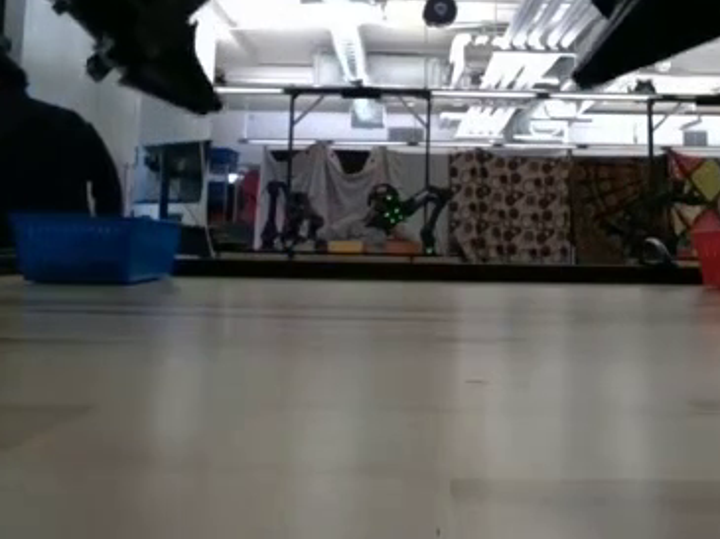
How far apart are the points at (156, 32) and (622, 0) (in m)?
0.31
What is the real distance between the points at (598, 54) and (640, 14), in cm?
2.8
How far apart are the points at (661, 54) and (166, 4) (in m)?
0.34
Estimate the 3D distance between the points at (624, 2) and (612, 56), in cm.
3.9
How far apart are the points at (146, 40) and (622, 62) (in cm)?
32.5
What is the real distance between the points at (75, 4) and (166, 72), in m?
0.08
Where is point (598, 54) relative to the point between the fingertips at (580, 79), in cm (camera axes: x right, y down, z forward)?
0.7, -1.2, -0.7
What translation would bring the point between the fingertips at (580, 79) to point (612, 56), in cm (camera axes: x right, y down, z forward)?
1.4, -1.1, -0.8
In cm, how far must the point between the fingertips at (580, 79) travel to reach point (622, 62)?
2.2
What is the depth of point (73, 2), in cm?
49.6
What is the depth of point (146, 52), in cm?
47.6
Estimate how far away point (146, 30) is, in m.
0.46
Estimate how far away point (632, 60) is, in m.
0.33
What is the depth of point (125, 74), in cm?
56.4
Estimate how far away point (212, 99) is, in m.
0.56
